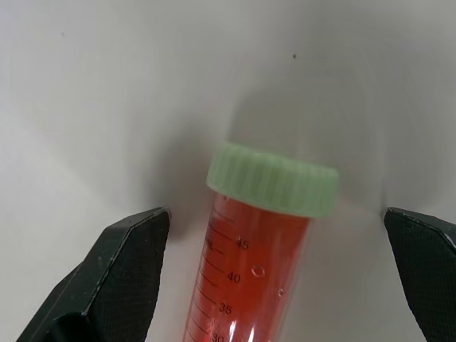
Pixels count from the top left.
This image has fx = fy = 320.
The camera sees the green screw cap at a depth of 79 millimeters.
The green screw cap is approximately 15 millimeters in width.
End to end, the green screw cap spans about 39 millimeters.
